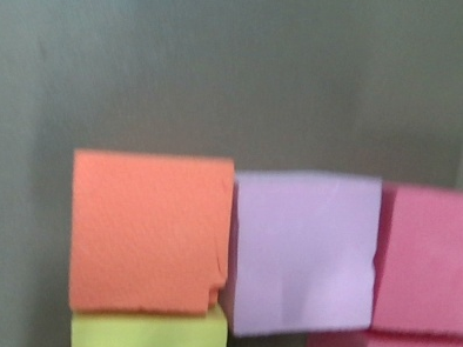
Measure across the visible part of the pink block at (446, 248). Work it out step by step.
True size ≈ 5.8 cm
Edges: (437, 332), (453, 190)
Size in pixels = √((453 - 437)² + (332 - 190)²) = 143 px
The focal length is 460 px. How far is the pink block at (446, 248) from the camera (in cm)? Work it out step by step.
Depth = focal length · true size / size in pixels = 460 · 5.8 / 143 = 18.7 cm
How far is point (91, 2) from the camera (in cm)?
21.1
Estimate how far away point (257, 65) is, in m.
0.225
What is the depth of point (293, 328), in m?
0.175
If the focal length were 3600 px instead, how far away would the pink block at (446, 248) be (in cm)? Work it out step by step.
Depth = focal length · true size / size in pixels = 3600 · 5.8 / 143 = 146.0 cm
